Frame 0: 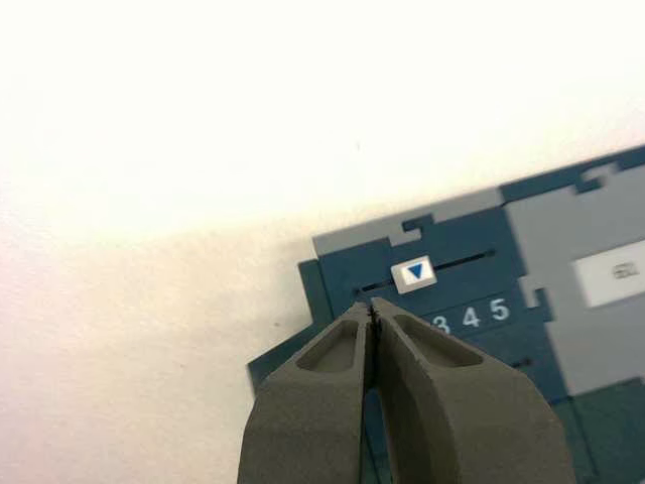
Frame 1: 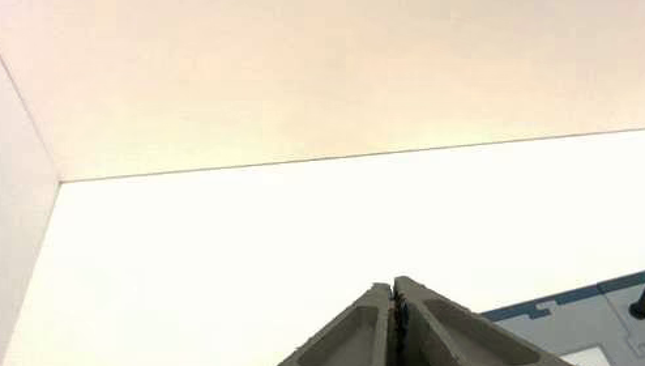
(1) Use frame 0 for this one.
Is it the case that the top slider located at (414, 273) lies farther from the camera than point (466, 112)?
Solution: No
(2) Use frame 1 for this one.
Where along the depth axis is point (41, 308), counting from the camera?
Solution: Looking through the camera, point (41, 308) is about 52.6 cm away.
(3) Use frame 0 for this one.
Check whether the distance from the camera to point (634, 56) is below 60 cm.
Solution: Yes
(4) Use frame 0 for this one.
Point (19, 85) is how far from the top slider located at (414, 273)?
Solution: Measured point to point, the top slider located at (414, 273) and point (19, 85) are 33.6 cm apart.
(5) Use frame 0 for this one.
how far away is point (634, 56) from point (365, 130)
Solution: In the real scene, point (365, 130) and point (634, 56) are separated by 21.4 cm, point to point.
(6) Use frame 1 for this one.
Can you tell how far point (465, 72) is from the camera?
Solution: Judging by eye, point (465, 72) is 55.5 cm from the camera.
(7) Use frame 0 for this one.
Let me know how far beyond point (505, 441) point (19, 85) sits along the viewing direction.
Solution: The additional distance from the camera to point (19, 85), beyond point (505, 441), is 27.5 cm.
